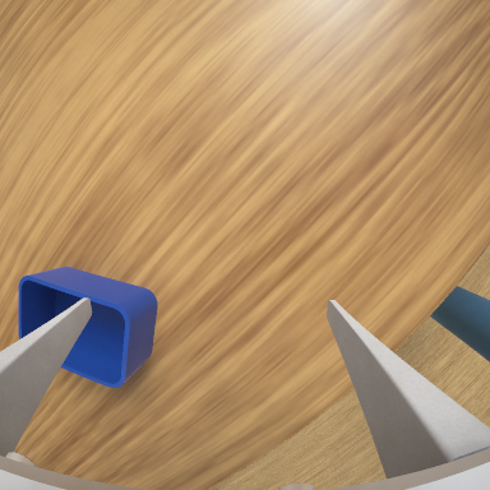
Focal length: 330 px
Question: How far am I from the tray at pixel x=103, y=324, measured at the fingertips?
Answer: 15 cm.

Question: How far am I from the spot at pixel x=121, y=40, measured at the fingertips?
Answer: 22 cm.

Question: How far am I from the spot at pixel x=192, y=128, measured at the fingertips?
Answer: 14 cm.

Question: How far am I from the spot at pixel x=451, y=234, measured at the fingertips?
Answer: 17 cm.

